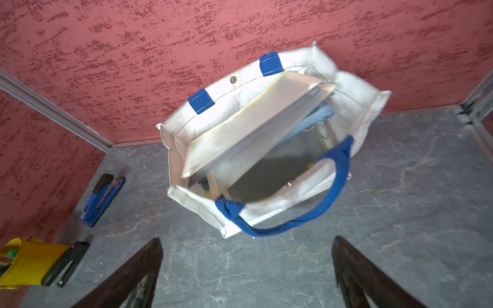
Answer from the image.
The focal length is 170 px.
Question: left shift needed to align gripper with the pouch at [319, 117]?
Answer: no

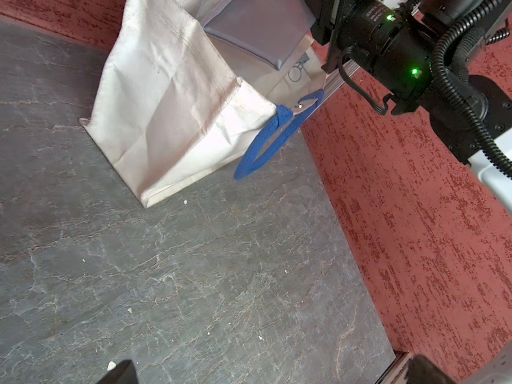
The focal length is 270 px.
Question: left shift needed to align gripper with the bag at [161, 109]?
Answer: yes

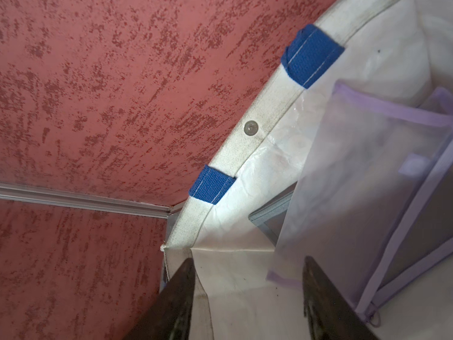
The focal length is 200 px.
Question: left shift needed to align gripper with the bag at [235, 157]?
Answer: yes

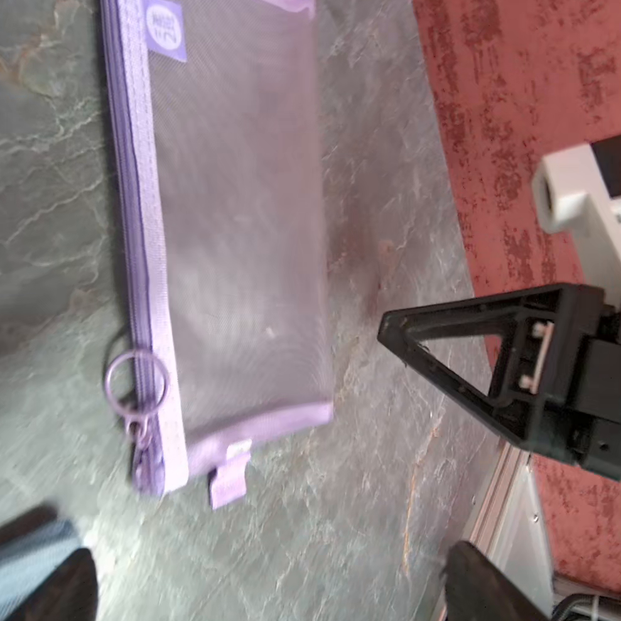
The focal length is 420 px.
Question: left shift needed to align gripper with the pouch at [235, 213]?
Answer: yes

